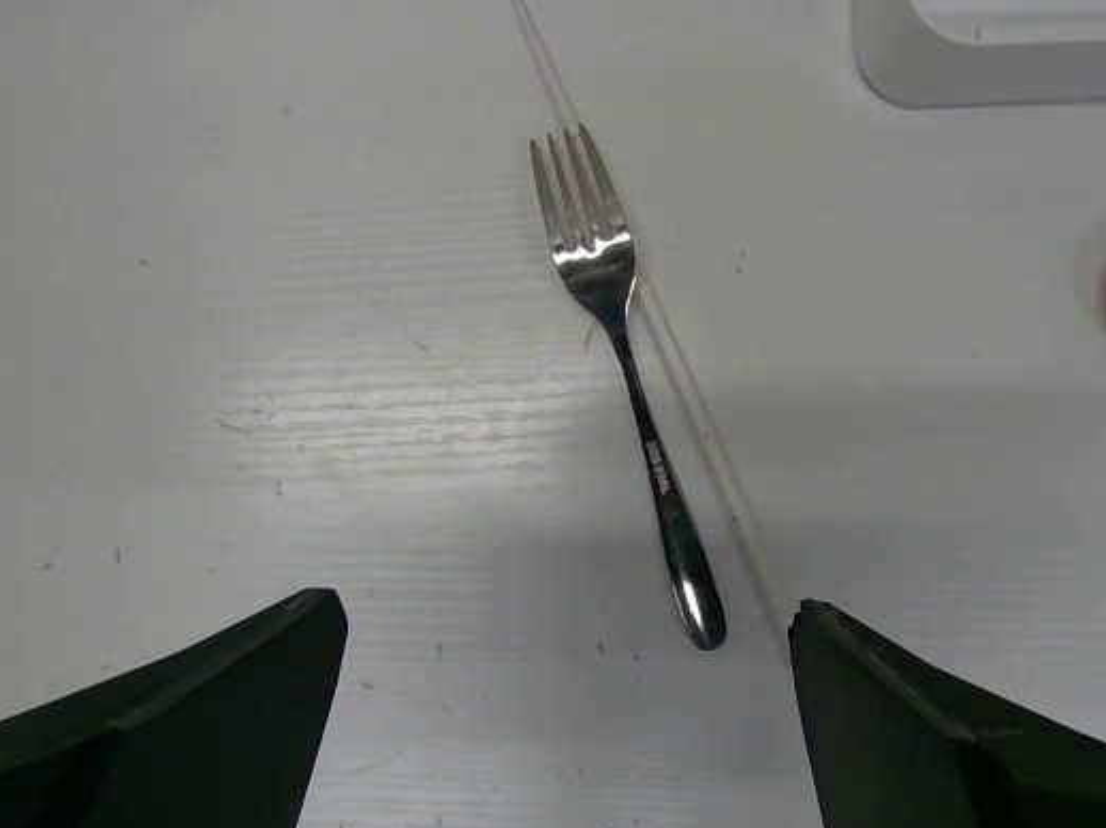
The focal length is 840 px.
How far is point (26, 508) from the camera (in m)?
0.267
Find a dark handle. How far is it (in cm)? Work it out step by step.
Pixel: (688, 564)
Opposite edges: (617, 335), (713, 650)
Size in pixels = √((713 − 617)² + (650 − 335)²) = 329 px
Actual size ≈ 10.3 cm
Distance from the camera = focal length × actual size / size in pixels = 840 × 10.3 / 329 = 26.3 cm
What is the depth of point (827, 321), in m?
0.261
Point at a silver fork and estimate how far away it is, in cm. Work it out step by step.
Pixel: (588, 233)
Opposite edges: (556, 142), (723, 642)
Size in pixels = √((723 − 556)² + (642 − 142)²) = 527 px
Actual size ≈ 16.4 cm
Distance from the camera = focal length × actual size / size in pixels = 840 × 16.4 / 527 = 26.1 cm
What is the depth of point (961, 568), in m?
0.268
